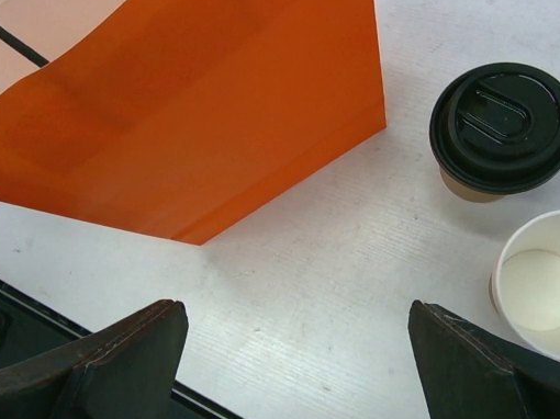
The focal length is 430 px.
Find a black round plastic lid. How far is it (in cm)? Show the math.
Location: (503, 128)
Opposite edges: (482, 191), (525, 64)
Apparent span = √((525 − 482)² + (191 − 64)²) = 134 px
Real span ≈ 8.5 cm
Depth = focal length × real span / apparent span = 430 × 8.5 / 134 = 27.3 cm
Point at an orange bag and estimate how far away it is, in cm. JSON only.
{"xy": [223, 85], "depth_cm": 21.2}
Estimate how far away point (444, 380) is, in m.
0.115
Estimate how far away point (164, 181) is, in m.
0.265
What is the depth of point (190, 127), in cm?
23.0
